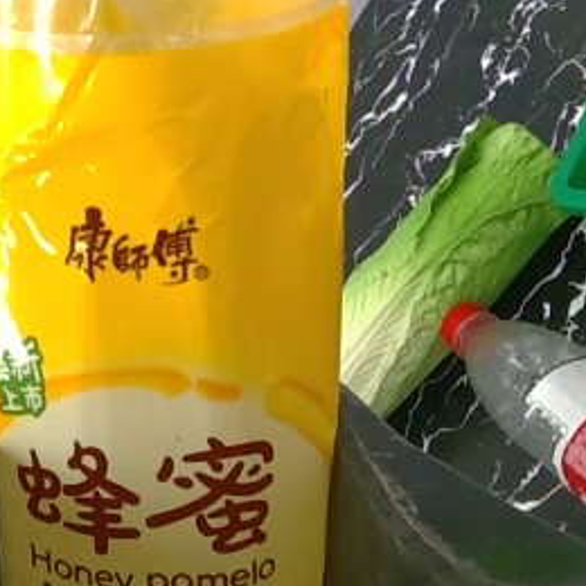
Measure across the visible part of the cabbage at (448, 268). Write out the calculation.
Physical size ≈ 7.6 cm
Edge pixels: (397, 225), (490, 303)
Apparent size = √((490 - 397)² + (303 - 225)²) = 121 px
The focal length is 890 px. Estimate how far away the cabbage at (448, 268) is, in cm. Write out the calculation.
Depth = focal length · physical size / apparent size = 890 · 7.6 / 121 = 55.9 cm
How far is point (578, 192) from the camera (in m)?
0.49
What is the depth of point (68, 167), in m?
0.09
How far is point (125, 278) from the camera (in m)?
0.10
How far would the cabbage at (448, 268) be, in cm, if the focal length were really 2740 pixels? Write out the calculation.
Depth = focal length · physical size / apparent size = 2740 · 7.6 / 121 = 172.1 cm
